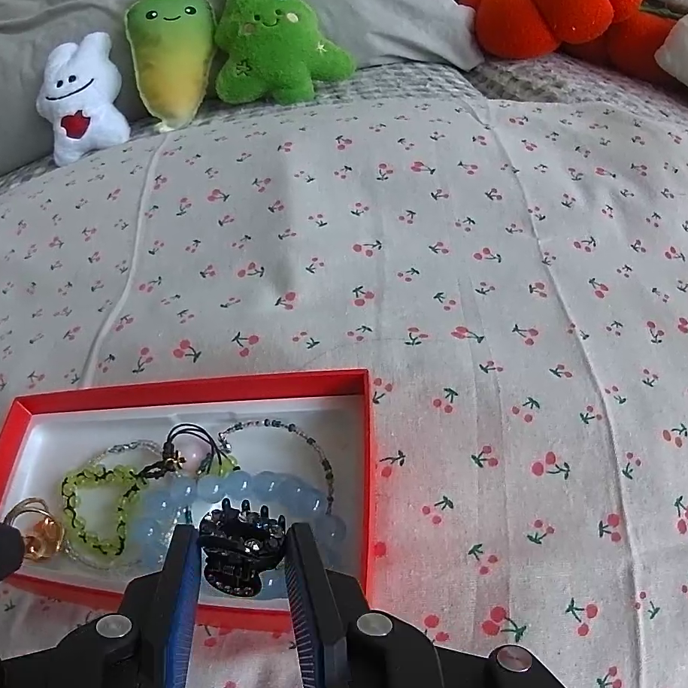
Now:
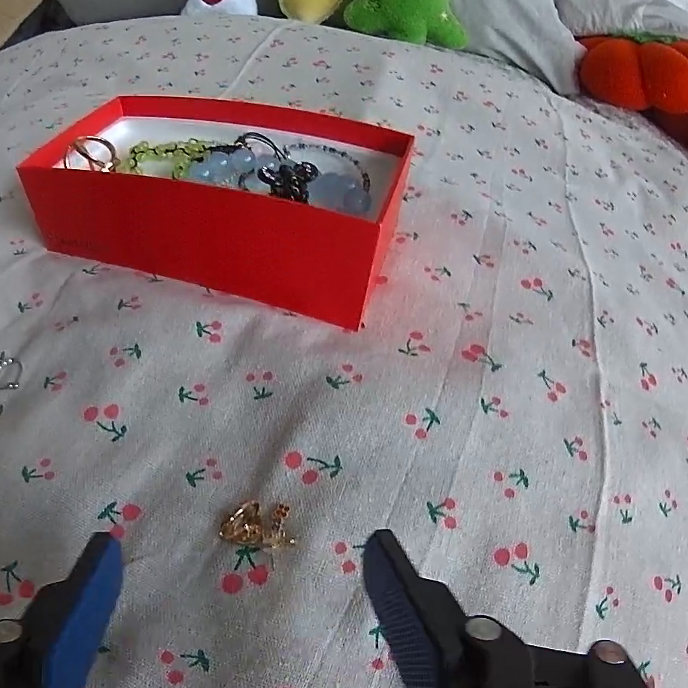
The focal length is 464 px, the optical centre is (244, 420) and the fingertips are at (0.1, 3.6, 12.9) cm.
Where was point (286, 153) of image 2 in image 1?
[226, 449]
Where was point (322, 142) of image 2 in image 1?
[260, 411]
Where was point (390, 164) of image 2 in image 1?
[349, 418]
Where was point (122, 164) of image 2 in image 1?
[63, 523]
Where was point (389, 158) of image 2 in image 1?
[345, 404]
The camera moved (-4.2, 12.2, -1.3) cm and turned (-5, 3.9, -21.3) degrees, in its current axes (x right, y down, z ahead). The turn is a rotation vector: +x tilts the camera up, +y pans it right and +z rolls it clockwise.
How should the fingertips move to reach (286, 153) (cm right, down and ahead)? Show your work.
Match in image 1: (226, 449)
Lens distortion: too large to triangulate
Depth ≈ 20.4 cm
Right of the camera ≈ 2.1 cm
Down from the camera ≈ -13.3 cm
Offset = (right, down, depth) - fingertips = (2.1, -13.3, 20.4) - (0.1, 3.6, 12.9) = (2.0, -16.9, 7.5) cm
Between the fingers? no
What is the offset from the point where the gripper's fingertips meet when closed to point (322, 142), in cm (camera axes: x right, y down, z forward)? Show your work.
Match in image 1: (260, 411)
Lens distortion: too large to triangulate
Depth ≈ 20.5 cm
Right of the camera ≈ 4.0 cm
Down from the camera ≈ -14.3 cm
Offset = (right, down, depth) - fingertips = (4.0, -14.3, 20.5) - (0.1, 3.6, 12.9) = (3.9, -17.9, 7.6) cm
Between the fingers? no
